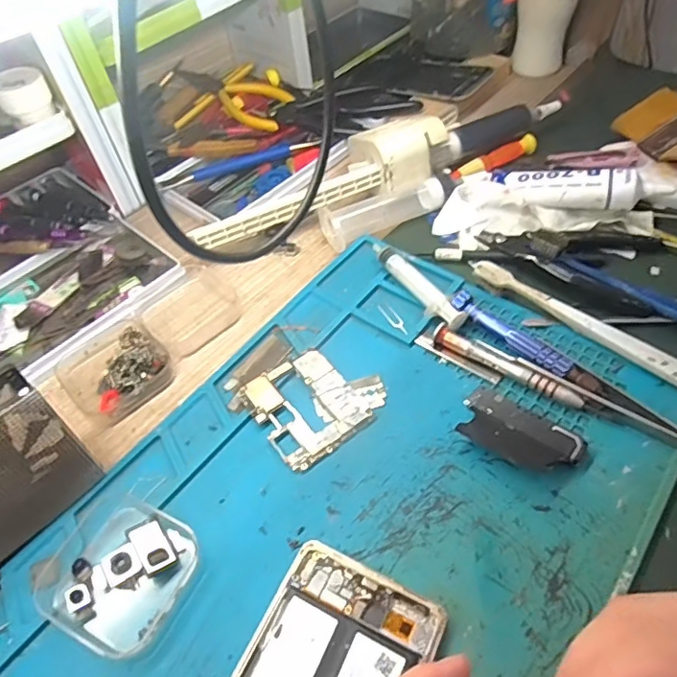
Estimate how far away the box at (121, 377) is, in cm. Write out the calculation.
Edge pixels: (74, 404), (160, 342)
Actual span parallel to the image plane ≈ 6.9 cm
Span in the image = √((160 - 74)² + (404 - 342)²) = 106 px
Focal length ≈ 540 px
Depth = focal length × actual span / span in the image = 540 × 6.9 / 106 = 35.2 cm
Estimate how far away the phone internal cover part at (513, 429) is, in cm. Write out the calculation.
Edge pixels: (464, 400), (580, 461)
Actual span parallel to the image plane ≈ 7.2 cm
Span in the image = √((580 - 464)² + (461 - 400)²) = 131 px
Depth = focal length × actual span / span in the image = 540 × 7.2 / 131 = 29.7 cm
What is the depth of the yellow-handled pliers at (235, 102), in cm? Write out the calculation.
Edge pixels: (176, 73), (280, 80)
Actual span parallel to the image plane ≈ 10.1 cm
Span in the image = √((280 - 176)² + (80 - 73)²) = 104 px
Depth = focal length × actual span / span in the image = 540 × 10.1 / 104 = 52.4 cm
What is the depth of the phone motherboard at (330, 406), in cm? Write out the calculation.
Edge pixels: (276, 450), (379, 376)
Actual span parallel to the image plane ≈ 7.6 cm
Span in the image = √((379 - 276)² + (450 - 376)²) = 127 px
Depth = focal length × actual span / span in the image = 540 × 7.6 / 127 = 32.3 cm
